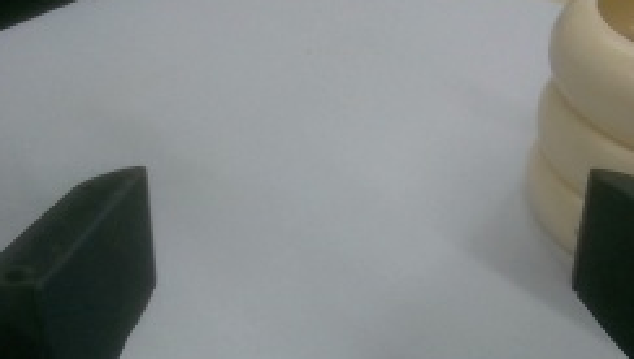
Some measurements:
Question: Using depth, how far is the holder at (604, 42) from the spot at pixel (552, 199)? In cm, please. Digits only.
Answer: 7.3

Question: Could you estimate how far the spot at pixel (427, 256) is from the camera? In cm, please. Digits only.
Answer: 25.3

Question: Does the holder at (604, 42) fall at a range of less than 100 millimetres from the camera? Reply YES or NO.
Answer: NO

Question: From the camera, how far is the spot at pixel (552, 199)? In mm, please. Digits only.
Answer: 238

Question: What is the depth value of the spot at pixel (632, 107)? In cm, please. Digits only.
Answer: 18.1

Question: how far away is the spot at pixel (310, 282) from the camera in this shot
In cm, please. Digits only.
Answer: 24.9

